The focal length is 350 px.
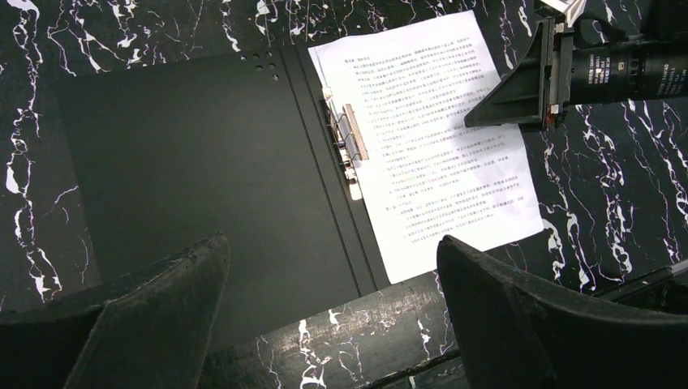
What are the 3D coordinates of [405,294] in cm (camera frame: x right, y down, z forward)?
(7.6, 10.8, 39.3)

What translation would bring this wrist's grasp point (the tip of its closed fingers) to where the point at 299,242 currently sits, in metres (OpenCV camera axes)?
(-0.038, 0.030, 0.225)

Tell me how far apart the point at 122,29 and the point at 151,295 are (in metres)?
0.400

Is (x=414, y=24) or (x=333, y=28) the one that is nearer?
(x=333, y=28)

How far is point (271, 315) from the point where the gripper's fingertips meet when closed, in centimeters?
23.7

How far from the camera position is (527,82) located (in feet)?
1.206

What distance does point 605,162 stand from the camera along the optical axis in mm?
507

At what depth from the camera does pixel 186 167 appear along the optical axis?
1.187 feet

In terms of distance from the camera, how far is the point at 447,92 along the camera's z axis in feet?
1.501

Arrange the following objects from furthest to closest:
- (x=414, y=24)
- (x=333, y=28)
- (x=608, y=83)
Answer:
(x=414, y=24), (x=333, y=28), (x=608, y=83)

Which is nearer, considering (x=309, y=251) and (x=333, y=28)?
(x=309, y=251)

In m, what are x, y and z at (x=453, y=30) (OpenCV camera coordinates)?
(0.160, -0.232, 0.482)

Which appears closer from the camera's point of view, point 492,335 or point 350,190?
point 492,335

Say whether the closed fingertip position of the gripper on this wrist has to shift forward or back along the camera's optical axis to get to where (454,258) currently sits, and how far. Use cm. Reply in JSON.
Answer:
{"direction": "back", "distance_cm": 2.1}

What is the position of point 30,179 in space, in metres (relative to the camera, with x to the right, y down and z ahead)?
(-0.290, -0.017, 0.326)

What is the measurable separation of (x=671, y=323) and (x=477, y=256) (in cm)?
6.6

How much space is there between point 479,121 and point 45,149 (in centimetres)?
45.0

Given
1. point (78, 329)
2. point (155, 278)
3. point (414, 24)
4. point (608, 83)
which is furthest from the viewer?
point (414, 24)

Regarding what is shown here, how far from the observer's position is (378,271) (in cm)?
38.9

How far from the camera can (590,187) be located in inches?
19.29

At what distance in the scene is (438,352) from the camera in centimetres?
39.1

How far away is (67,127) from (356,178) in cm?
29.8

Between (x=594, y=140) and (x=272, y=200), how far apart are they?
1.558 ft

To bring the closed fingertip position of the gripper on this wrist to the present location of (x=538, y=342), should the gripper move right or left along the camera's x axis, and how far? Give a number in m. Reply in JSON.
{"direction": "right", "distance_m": 0.046}

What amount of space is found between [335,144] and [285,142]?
0.188 ft

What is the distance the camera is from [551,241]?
1.496 ft

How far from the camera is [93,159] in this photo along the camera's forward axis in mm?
342
